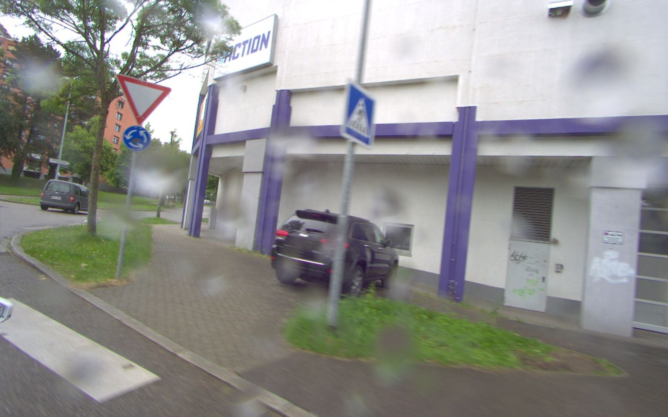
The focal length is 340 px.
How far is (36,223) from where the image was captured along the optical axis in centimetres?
1283

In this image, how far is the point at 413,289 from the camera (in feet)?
35.5

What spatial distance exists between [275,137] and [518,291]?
10100mm

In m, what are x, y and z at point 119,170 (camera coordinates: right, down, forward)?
(-29.69, -6.22, 47.21)

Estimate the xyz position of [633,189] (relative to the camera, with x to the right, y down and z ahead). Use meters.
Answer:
(7.58, -0.69, 8.75)

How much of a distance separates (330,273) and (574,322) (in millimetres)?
7872

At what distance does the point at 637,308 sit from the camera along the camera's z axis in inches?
401

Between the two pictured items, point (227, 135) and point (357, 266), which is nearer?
point (357, 266)

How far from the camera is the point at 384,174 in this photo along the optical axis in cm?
1355

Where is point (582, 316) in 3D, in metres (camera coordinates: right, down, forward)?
(7.49, 2.88, 10.43)

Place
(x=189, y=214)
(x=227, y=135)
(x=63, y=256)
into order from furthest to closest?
(x=189, y=214)
(x=227, y=135)
(x=63, y=256)

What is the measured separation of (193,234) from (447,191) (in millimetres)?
11289

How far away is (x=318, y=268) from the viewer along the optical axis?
262 inches

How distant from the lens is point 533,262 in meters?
11.1

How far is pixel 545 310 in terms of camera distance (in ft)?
35.6

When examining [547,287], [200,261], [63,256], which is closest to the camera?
[63,256]

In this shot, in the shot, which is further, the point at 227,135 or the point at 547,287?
the point at 227,135

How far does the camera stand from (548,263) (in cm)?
1093

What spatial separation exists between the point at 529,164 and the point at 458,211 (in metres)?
3.16

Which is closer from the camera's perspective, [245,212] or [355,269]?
[355,269]

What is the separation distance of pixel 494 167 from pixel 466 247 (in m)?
3.59

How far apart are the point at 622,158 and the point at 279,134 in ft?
34.8

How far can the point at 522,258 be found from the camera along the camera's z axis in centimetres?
1124
